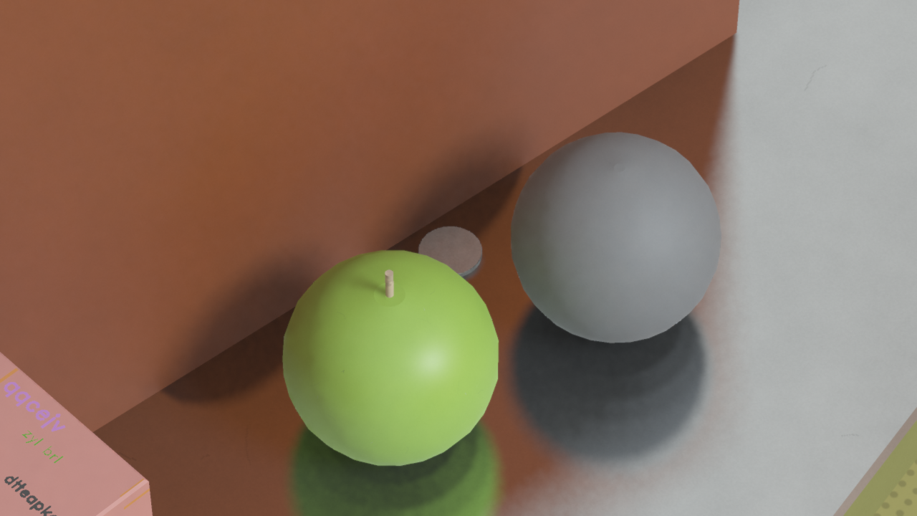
Camera-to-ball seen at 615,237 range? Use a full sentence.
=> The scene depth at the ball seen at 615,237 is 112.6 centimeters.
please estimate depth for the coin seen at 453,249
Use a full sentence.
=> In camera coordinates, the coin seen at 453,249 has a depth of 119.7 centimeters.
Could you estimate how far the spot at 329,87 is from the camera? Use a full sentence.
=> Seen from the camera, the spot at 329,87 lies at a depth of 111.9 centimeters.
How far apart, point to point, are the coin seen at 453,249 and the ball seen at 615,237? Use a full sentence.
=> In the real scene, the coin seen at 453,249 and the ball seen at 615,237 are separated by 8.7 centimeters, point to point.
Are the camera and the spot at 875,383 less than 52 centimeters apart?
=> no
Compute the depth of the spot at 508,29 in camera coordinates. Use a full sentence.
=> The spot at 508,29 has a depth from the camera of 116.6 centimeters.
How far does the spot at 419,383 lie from the point of view of this shot? Use a full sentence.
=> From the lens, the spot at 419,383 is about 110.0 centimeters away.
